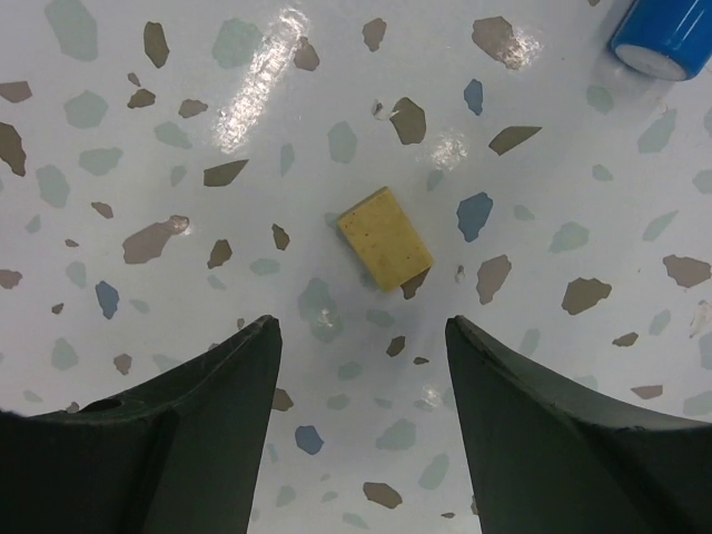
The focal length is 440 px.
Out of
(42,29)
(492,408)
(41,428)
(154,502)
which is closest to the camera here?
(41,428)

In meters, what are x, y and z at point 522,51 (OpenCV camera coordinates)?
(0.054, -0.076, 0.148)

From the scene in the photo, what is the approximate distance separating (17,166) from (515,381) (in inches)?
7.33

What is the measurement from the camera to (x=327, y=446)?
0.649ft

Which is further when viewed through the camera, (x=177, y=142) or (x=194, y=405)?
(x=177, y=142)

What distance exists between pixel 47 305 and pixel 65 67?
0.093m

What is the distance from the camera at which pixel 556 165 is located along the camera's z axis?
0.524 feet

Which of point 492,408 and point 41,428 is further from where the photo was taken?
point 492,408

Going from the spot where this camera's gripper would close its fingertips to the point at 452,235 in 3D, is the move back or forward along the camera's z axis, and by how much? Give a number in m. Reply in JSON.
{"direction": "forward", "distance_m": 0.019}

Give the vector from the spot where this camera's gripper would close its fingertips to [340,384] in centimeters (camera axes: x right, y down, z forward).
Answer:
(-0.9, 3.0, 3.9)

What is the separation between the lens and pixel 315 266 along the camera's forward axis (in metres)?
0.172

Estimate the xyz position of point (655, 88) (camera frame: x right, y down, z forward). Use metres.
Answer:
(0.102, -0.065, 0.151)

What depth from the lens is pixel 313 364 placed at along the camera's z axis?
185 millimetres

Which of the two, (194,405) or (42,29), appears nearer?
(194,405)

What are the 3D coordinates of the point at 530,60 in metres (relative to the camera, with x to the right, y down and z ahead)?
(0.057, -0.073, 0.149)

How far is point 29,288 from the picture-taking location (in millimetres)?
176

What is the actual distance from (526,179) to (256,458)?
13.1cm

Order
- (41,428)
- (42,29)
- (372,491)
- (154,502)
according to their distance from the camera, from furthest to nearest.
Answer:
(372,491), (42,29), (154,502), (41,428)

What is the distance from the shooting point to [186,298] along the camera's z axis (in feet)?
0.579

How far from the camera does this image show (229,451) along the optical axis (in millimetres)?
97

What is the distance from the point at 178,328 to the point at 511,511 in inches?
5.70

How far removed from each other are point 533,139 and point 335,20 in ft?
0.264

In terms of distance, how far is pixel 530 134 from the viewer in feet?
0.513

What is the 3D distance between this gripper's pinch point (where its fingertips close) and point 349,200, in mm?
48

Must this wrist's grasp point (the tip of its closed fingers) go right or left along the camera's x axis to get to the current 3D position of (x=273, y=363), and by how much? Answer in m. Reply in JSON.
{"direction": "left", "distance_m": 0.028}

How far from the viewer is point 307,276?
6.83 inches

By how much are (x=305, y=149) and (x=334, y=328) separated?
0.235 feet
